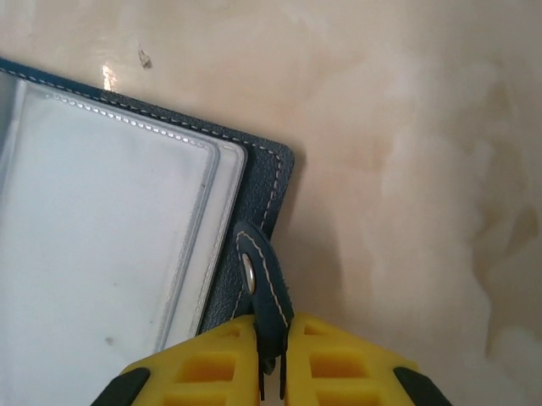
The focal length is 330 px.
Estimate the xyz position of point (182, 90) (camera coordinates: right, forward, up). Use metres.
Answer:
(-0.026, 0.098, 0.034)

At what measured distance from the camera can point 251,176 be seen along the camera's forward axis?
9.6 cm

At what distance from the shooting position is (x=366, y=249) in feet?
0.322

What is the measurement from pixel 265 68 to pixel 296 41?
12mm

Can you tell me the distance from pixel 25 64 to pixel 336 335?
0.385 ft

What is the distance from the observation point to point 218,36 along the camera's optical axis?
0.316 feet

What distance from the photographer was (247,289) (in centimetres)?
8.5

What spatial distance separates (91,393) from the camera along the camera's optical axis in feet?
0.348

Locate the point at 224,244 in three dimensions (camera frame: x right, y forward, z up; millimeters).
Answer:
(-14, 99, -11)

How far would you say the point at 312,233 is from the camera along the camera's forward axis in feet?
0.324

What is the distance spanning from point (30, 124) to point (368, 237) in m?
0.108

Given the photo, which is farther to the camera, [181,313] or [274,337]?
[181,313]

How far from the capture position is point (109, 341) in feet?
0.342

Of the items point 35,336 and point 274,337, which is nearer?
point 274,337

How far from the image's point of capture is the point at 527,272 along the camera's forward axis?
9.6 centimetres

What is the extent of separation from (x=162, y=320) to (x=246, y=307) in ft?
0.090

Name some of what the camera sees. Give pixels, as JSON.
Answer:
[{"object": "clear pocket", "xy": [102, 220]}]
